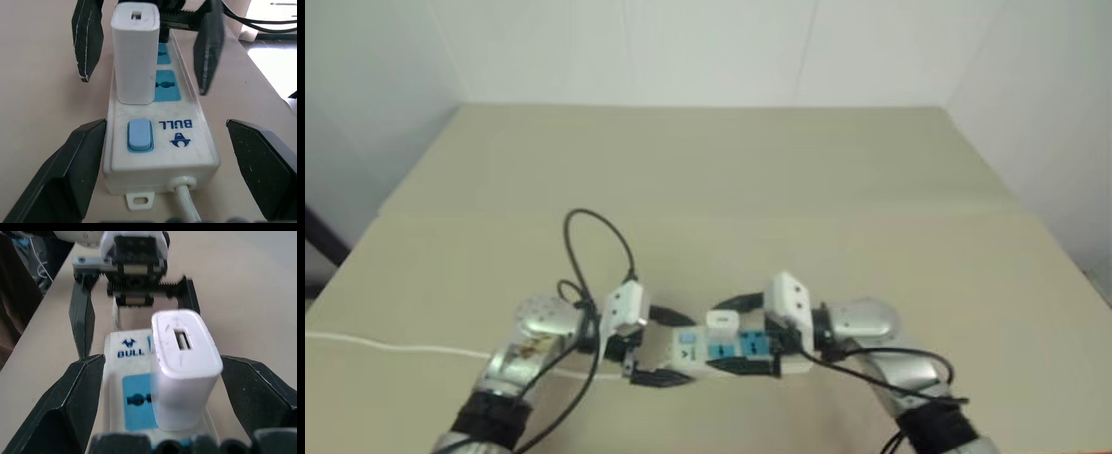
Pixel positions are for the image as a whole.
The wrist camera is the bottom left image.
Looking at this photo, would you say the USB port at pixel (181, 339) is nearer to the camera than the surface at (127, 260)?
Yes

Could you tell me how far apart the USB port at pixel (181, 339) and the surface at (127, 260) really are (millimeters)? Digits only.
86

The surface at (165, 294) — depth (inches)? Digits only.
6.5

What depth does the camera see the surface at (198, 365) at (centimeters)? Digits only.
6.9

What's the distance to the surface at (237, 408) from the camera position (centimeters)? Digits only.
8.1

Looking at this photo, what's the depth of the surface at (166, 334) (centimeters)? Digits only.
8.5

